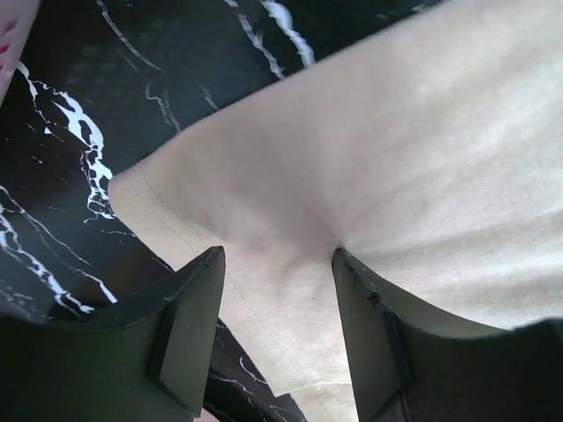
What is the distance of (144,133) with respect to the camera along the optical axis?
146mm

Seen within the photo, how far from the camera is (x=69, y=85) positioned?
0.470 ft

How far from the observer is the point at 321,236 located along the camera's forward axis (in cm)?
14.8

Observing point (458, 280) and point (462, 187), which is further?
point (458, 280)

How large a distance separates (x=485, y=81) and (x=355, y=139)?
4.1 centimetres

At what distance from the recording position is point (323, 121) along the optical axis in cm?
12.0

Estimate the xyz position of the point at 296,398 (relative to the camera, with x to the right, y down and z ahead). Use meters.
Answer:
(0.009, 0.123, 0.227)

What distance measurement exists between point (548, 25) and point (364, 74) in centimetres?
4.7

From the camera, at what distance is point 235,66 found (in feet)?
0.390

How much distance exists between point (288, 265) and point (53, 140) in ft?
0.421

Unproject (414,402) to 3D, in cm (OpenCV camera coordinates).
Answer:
(2.6, 3.7, 6.8)

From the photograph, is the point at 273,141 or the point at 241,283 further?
the point at 241,283

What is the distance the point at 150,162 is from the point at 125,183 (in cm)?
2.3

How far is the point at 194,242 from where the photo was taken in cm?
17.4

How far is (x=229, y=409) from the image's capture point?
0.885 ft

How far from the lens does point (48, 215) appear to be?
198 mm

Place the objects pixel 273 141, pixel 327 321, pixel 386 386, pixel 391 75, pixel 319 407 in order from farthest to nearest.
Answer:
1. pixel 319 407
2. pixel 327 321
3. pixel 273 141
4. pixel 391 75
5. pixel 386 386

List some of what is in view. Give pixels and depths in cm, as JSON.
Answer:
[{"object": "tan cloth", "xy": [422, 132], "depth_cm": 11.2}]
